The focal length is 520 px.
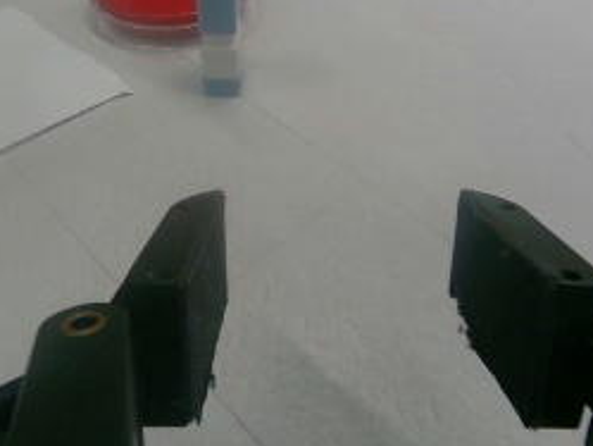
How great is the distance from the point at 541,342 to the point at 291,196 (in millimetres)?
125

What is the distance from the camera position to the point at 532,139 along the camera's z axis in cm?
21.8

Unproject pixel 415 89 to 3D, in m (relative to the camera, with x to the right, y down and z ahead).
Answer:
(0.054, -0.061, 0.235)

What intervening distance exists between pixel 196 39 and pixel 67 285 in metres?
0.139

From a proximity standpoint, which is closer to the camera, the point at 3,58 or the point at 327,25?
the point at 3,58

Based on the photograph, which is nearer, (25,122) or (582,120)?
(25,122)

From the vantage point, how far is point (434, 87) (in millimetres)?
238

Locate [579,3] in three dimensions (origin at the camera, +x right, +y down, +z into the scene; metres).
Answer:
(0.167, -0.129, 0.299)

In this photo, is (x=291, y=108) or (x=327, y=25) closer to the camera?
(x=291, y=108)

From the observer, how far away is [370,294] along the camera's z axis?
165mm

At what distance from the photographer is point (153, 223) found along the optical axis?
0.179m

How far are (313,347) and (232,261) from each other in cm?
3.9

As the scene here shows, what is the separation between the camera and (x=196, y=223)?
0.290ft

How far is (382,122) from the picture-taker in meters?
0.219

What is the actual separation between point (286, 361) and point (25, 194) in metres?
0.113

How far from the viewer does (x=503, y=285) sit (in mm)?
82

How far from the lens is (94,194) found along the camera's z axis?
0.611ft
